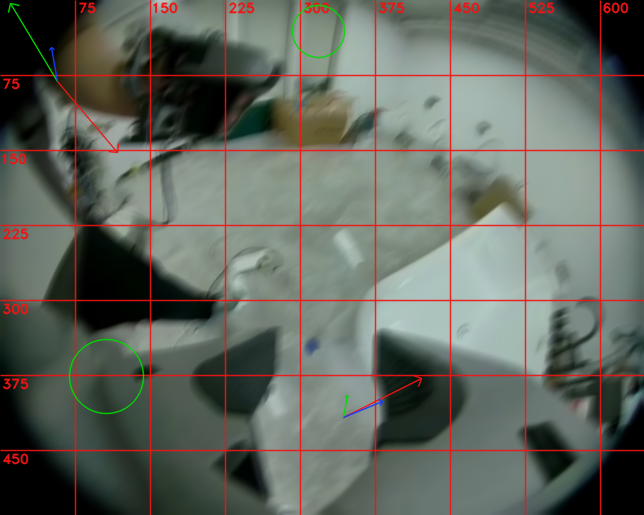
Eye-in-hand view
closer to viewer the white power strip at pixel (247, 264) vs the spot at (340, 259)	The white power strip at pixel (247, 264)
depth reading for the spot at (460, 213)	151.5 centimetres
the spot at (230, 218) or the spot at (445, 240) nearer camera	The spot at (230, 218)
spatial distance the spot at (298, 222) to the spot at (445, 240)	132.8 centimetres
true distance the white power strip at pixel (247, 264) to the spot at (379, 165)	191.6 centimetres
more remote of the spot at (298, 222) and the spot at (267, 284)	The spot at (298, 222)
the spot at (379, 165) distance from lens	173.0 centimetres
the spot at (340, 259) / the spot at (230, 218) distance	86.2 centimetres
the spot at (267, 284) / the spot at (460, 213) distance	227.0 centimetres
